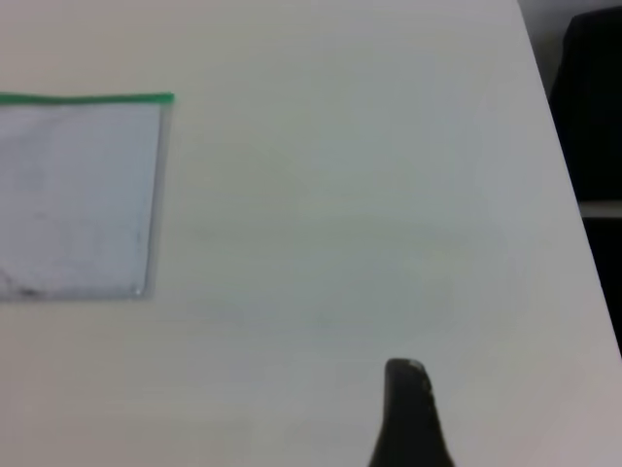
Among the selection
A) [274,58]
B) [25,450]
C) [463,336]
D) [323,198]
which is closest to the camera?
[25,450]

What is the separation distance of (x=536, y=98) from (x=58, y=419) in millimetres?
552

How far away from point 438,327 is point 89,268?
0.31m

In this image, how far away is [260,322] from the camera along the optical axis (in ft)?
1.64

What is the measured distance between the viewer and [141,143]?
59.1 cm

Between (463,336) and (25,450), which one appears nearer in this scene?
(25,450)

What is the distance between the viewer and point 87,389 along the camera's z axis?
0.47 m

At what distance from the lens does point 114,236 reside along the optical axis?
0.54m

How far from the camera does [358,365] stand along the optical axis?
482 mm

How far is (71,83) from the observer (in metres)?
0.63

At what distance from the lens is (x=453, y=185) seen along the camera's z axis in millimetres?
576

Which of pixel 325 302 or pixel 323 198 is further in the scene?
pixel 323 198

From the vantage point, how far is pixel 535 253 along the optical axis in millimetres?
539

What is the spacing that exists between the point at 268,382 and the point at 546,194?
32.1 cm

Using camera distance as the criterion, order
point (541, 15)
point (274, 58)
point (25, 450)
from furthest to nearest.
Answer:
point (541, 15) → point (274, 58) → point (25, 450)

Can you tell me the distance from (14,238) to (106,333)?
130 millimetres

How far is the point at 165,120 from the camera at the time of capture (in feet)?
2.00

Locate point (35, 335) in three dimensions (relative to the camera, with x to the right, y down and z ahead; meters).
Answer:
(-0.221, 0.079, 0.489)

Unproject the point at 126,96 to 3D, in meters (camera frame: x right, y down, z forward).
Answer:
(-0.187, -0.148, 0.622)

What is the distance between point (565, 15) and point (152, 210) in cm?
74.5

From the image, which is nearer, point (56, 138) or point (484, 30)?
point (56, 138)

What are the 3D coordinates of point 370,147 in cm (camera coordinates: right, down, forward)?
(6.6, -9.2, 59.7)

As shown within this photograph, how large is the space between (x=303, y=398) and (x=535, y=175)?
0.32 meters
